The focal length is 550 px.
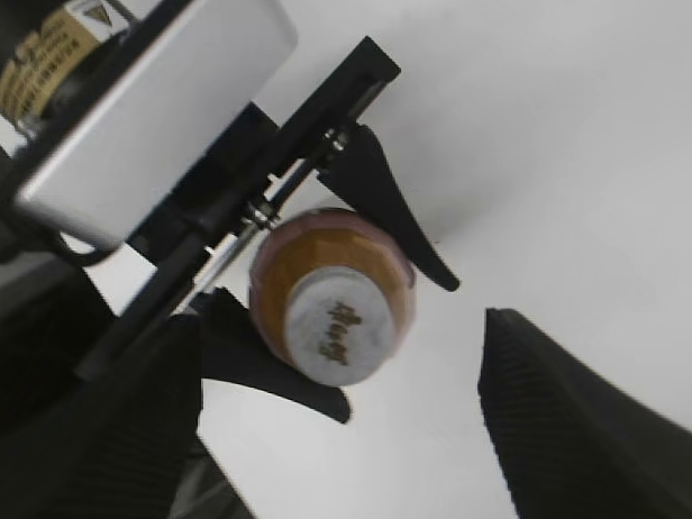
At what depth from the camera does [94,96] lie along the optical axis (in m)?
0.111

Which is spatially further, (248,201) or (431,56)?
(431,56)

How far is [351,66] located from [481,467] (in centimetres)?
28.2

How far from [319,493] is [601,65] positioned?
332mm

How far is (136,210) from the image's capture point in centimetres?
11.8

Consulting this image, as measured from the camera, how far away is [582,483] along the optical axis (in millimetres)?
77

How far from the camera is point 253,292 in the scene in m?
0.195

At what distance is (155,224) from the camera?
0.175 meters

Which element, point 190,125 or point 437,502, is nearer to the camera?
point 190,125

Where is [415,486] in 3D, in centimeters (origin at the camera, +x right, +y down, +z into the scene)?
(4.6, 15.0, 37.1)

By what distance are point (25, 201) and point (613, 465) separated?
0.110 metres

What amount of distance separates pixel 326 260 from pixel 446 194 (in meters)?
0.194

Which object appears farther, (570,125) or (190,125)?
(570,125)

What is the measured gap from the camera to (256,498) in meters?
0.372

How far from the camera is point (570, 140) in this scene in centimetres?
35.3

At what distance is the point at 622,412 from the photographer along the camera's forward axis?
0.262 feet

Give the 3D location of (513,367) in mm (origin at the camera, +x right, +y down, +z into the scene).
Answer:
(31, 20, 102)

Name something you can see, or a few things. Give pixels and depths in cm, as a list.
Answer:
- cap (336, 326): 14.5 cm
